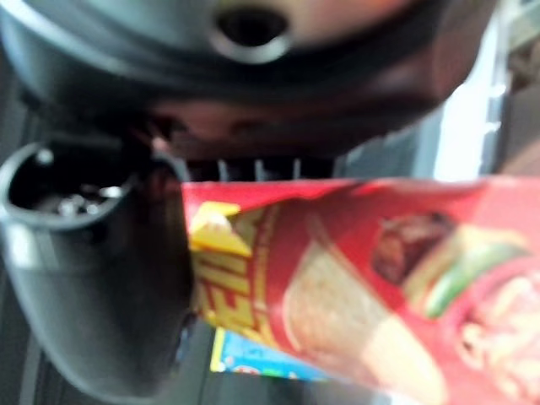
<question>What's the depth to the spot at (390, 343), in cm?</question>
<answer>6.8 centimeters</answer>
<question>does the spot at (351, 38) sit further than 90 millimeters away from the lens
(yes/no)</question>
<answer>No</answer>
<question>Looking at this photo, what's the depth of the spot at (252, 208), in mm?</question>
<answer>88 millimeters</answer>
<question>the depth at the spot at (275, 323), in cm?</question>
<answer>8.1 centimeters</answer>
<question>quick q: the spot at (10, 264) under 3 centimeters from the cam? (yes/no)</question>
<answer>No</answer>
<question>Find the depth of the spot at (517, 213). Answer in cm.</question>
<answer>6.1 centimeters</answer>
